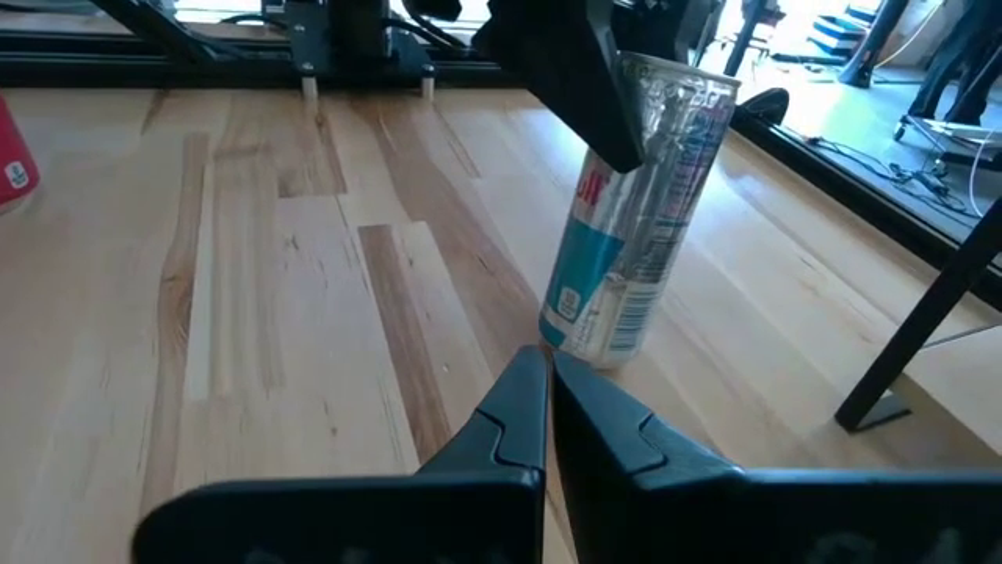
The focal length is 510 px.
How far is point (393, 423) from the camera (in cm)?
21.9
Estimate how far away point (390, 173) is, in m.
0.373
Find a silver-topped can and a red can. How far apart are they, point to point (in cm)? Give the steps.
Silver-topped can: pixel (631, 209), depth ≈ 20.8 cm
Red can: pixel (19, 169), depth ≈ 27.9 cm
Gap in the image plane ≈ 32.3 cm
Depth gap = 27.9 - 20.8 = 7.1 cm
Total distance = sqrt(gap in the image plane^2 + depth gap^2) = sqrt(32.3^2 + 7.1^2) = 33.1 cm
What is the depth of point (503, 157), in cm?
41.9
